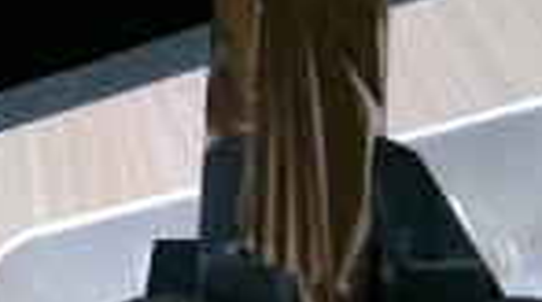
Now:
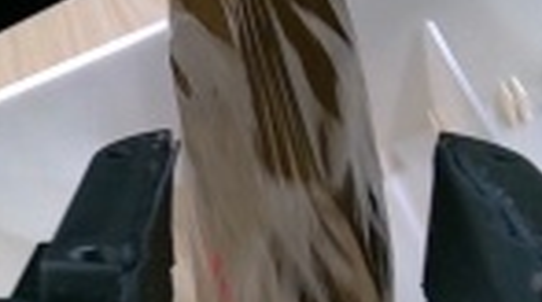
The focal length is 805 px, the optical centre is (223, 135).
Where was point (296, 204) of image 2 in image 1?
out of view
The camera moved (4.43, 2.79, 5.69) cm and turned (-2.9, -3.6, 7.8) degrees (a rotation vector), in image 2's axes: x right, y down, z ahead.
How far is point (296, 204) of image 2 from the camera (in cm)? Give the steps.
In image 1: out of view, so can't triangulate
Depth by eye ≈ 10.2 cm
